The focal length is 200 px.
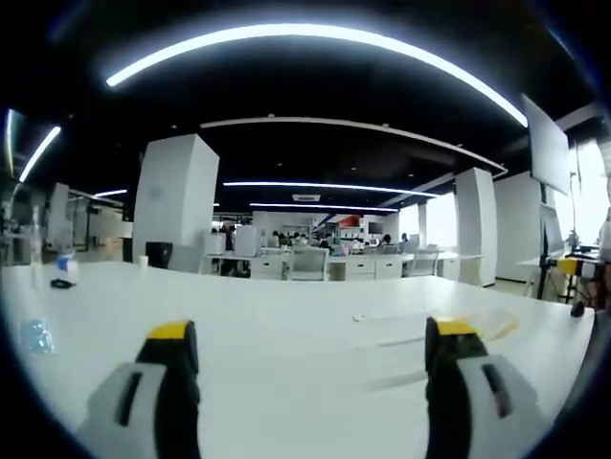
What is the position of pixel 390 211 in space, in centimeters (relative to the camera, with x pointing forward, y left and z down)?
(543.8, -243.5, -52.4)

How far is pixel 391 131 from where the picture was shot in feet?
8.99

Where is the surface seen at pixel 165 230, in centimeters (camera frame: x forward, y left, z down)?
(246.2, 207.4, 1.5)

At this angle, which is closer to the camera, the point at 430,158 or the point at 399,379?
the point at 399,379

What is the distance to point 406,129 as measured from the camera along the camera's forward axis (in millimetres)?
2775

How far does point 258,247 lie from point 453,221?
5.21m

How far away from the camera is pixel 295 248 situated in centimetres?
237.7

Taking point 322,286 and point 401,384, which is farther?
point 322,286

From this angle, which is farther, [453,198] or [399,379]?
[453,198]

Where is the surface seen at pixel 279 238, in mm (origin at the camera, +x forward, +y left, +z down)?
(5322, 698, 227)

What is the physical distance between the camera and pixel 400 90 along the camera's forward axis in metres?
1.95

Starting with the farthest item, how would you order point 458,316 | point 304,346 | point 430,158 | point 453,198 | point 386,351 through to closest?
point 453,198, point 430,158, point 458,316, point 304,346, point 386,351

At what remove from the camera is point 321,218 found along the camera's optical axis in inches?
210.66

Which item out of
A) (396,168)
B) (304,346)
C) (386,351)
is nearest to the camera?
(386,351)

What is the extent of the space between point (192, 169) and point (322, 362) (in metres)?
3.15

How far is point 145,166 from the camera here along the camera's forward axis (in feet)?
8.36

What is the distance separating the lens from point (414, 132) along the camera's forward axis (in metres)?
2.78

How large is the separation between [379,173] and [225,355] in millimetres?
4917

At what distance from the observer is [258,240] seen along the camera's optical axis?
2653 millimetres

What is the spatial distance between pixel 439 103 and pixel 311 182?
3709 mm

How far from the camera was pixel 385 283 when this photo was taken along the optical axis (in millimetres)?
1053

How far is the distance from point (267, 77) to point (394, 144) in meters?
2.50

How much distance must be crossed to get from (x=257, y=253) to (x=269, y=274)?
36.0cm
